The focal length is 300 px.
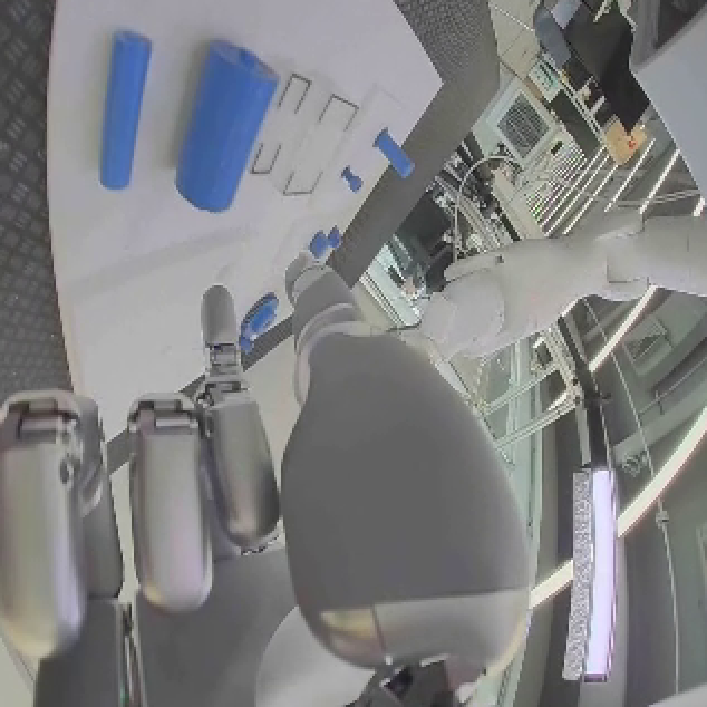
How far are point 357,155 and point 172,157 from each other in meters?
0.206

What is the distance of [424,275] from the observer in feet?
6.194

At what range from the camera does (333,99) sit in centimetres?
17.0

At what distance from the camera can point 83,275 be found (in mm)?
119

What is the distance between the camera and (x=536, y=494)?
1.965 m

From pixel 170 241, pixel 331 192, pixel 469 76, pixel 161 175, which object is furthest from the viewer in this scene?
pixel 469 76

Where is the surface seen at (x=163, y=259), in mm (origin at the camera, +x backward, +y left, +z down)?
(-170, 124, -52)

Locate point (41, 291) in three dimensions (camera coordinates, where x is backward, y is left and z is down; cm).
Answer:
(-9.8, 15.8, -2.9)

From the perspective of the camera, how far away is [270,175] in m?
0.187

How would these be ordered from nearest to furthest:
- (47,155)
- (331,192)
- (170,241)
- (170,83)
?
(47,155)
(170,83)
(170,241)
(331,192)

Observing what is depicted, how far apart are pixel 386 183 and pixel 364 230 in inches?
4.07

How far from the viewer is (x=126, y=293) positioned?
0.516ft

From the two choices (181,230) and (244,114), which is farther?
(181,230)

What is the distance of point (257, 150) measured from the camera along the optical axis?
0.160 m

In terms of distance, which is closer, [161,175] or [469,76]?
[161,175]

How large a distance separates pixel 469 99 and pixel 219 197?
0.508 metres

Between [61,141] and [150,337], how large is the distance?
165 millimetres

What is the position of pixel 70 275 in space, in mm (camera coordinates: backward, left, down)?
(-111, 147, -37)

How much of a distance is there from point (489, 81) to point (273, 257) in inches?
19.85

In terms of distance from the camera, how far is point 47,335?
0.385ft

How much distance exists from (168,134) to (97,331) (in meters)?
0.119

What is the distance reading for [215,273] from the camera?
23.5 centimetres

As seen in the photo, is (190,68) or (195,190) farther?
(195,190)
